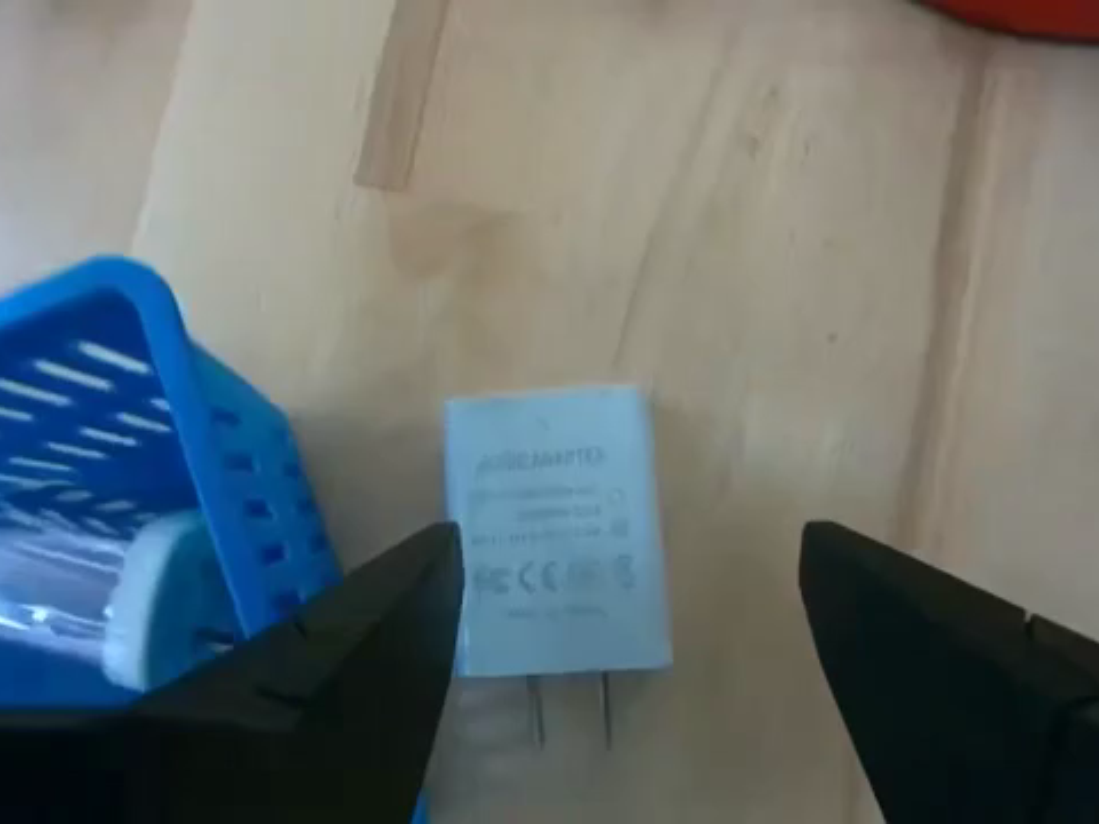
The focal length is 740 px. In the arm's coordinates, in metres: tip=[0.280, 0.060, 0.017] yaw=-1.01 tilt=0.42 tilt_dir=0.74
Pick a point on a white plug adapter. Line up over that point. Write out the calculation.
White plug adapter: pixel (550, 559)
Where the gripper would land: (637, 536)
Error right in the image ~ -0.015 m
Error up in the image ~ -0.003 m
Image right, in the arm's axes = (cos(yaw), sin(yaw)) = (cos(-1.01), sin(-1.01)) = (0.532, -0.847)
Image up, in the arm's axes = (-sin(yaw), cos(yaw)) = (0.847, 0.532)
Move = error right * image right + error up * image up = -0.015 * (0.532, -0.847) + (-0.003) * (0.847, 0.532) = (-0.011, 0.011) m
New position = tip + move = (0.280, 0.060) + (-0.011, 0.011) = (0.269, 0.071) m
Length of the move = sqrt((-0.011)**2 + 0.011**2) = 0.016 m
Lined up already (within 0.02 m)? 0.016 < 0.02, so yes
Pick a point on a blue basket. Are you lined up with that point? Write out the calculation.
Blue basket: pixel (60, 516)
Where the gripper would land: (637, 536)
Error right in the image ~ -0.102 m
Error up in the image ~ 0.004 m
Image right, in the arm's axes = (cos(yaw), sin(yaw)) = (cos(-1.01), sin(-1.01)) = (0.532, -0.847)
Image up, in the arm's axes = (-sin(yaw), cos(yaw)) = (0.847, 0.532)
Move = error right * image right + error up * image up = -0.102 * (0.532, -0.847) + 0.004 * (0.847, 0.532) = (-0.051, 0.089) m
New position = tip + move = (0.280, 0.060) + (-0.051, 0.089) = (0.229, 0.149) m
Length of the move = sqrt((-0.051)**2 + 0.089**2) = 0.103 m
Lined up (within 0.02 m)? 0.103 >= 0.02, so no
